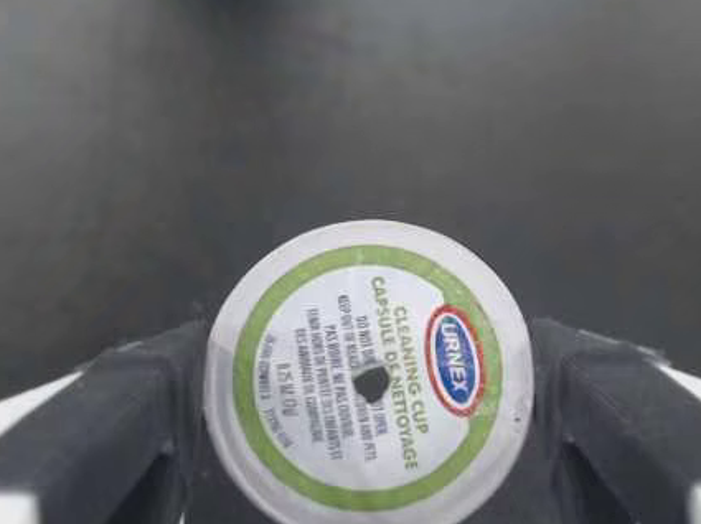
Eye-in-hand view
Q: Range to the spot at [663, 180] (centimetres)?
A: Depth: 39.5 cm.
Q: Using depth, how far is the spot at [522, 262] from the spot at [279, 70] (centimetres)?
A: It's about 12.4 cm.
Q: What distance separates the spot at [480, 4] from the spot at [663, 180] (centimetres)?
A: Around 11.1 cm.
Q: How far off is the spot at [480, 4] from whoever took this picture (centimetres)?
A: Maybe 44.3 cm.
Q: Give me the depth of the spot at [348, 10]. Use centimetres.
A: The camera is 43.6 cm from the spot at [348, 10].
